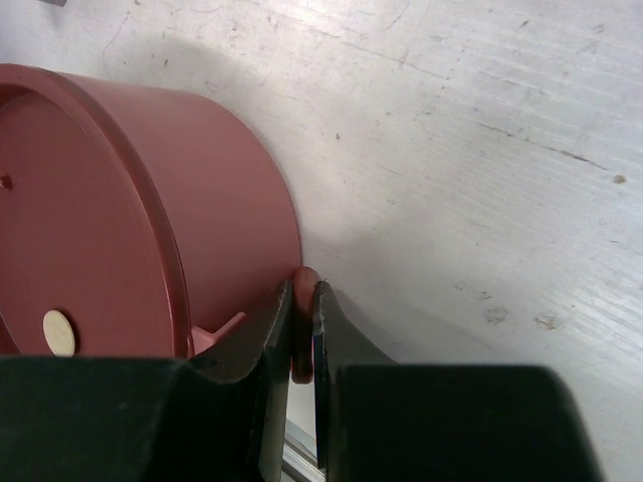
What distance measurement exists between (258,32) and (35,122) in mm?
87

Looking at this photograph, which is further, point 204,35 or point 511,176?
point 204,35

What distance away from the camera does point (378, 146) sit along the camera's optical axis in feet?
0.47

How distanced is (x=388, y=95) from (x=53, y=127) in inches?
4.37

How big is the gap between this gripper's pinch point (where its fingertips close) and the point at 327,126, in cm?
6.3

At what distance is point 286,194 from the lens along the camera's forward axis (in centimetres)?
15.9

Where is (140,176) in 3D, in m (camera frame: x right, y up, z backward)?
(-0.049, 0.019, -0.105)

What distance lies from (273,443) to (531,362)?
0.09 metres

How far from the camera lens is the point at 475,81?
0.12 metres

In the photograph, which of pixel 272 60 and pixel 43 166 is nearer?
pixel 43 166

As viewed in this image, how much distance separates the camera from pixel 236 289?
12.7 centimetres

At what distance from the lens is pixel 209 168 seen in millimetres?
127

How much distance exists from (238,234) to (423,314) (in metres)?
0.07

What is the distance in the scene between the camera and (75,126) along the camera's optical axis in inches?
4.73

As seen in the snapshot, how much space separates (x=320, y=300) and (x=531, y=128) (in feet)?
0.27

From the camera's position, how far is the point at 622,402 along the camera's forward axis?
12.2cm

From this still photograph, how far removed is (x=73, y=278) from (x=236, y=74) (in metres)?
0.10

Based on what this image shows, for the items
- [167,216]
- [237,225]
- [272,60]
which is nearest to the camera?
[167,216]

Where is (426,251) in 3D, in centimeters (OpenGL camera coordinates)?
(3.8, -0.2, -14.2)

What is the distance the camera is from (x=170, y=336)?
0.11 metres

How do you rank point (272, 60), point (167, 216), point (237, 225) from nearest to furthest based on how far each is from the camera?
point (167, 216), point (237, 225), point (272, 60)

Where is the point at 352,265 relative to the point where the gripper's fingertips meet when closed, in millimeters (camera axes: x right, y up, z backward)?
(18, 9, -8)

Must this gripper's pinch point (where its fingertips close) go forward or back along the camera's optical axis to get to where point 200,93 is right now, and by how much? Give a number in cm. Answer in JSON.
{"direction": "forward", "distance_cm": 2.6}

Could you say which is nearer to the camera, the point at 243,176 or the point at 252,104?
the point at 243,176

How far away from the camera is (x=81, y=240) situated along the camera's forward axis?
134 millimetres

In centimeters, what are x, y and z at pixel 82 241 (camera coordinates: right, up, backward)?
(-8.2, 0.2, -13.3)

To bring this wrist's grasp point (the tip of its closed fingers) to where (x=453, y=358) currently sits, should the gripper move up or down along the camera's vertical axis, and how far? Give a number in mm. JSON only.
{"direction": "down", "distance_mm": 25}
